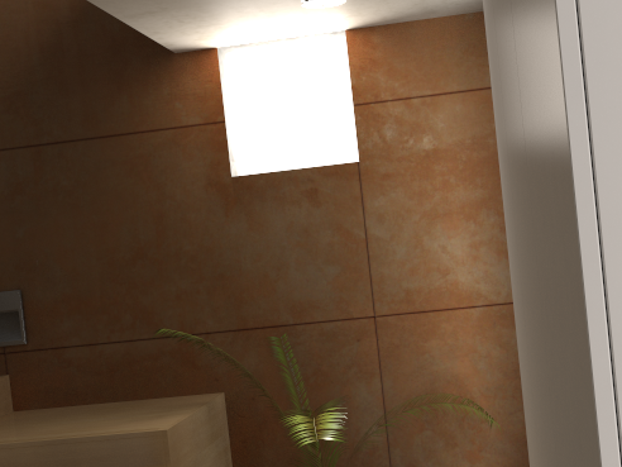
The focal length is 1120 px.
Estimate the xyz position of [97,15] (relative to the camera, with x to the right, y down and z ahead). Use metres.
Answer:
(-1.00, -1.02, 5.33)

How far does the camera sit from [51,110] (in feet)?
17.6

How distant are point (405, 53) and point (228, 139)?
91 cm

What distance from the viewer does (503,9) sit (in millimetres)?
2181

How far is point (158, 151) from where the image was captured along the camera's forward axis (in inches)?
208

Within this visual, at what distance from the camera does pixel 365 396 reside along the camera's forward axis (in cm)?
515

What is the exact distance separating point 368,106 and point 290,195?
1.77 feet

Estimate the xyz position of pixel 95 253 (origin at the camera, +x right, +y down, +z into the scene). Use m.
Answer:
(-1.03, 0.10, 5.34)

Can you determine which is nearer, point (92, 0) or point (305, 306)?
point (92, 0)

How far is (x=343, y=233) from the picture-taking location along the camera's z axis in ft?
17.0

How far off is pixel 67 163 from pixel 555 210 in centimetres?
425

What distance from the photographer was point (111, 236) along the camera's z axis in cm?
533

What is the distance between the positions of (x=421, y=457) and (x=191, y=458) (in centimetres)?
115

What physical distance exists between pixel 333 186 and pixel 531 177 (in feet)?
11.1

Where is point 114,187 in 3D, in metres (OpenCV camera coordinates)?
(-0.93, -0.21, 5.32)

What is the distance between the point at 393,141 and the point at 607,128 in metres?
4.04

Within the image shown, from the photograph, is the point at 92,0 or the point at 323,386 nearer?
the point at 92,0

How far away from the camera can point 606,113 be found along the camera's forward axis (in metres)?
1.11

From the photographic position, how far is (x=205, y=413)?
486cm

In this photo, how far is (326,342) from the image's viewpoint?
17.0ft
